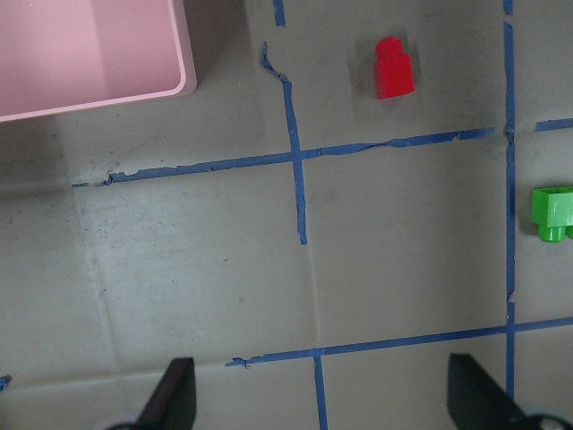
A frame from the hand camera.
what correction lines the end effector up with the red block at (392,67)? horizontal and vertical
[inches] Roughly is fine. The alignment correction needed for the red block at (392,67) in the gripper's frame is 4 inches right and 7 inches up.
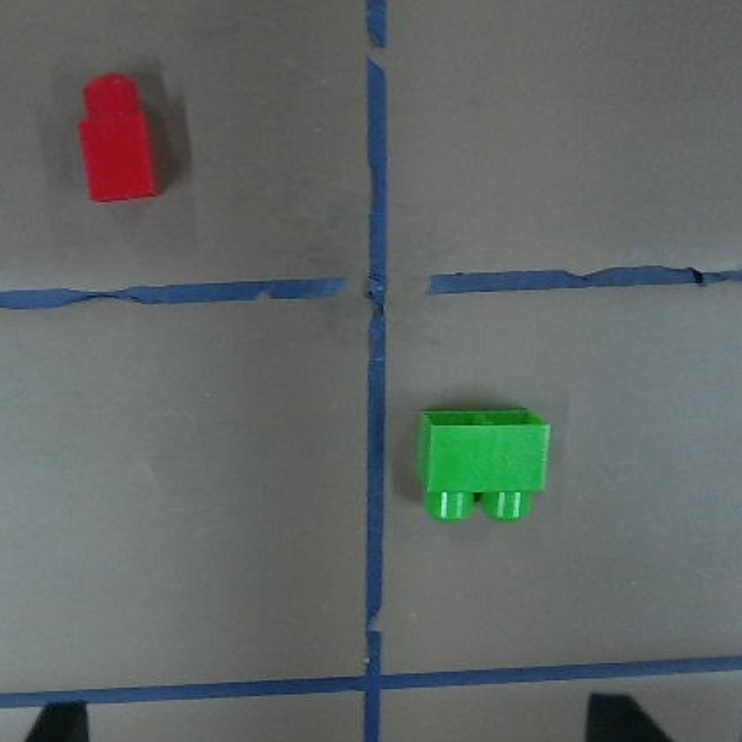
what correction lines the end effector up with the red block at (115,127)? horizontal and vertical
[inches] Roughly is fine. The alignment correction needed for the red block at (115,127) in the gripper's frame is 3 inches left and 7 inches up.
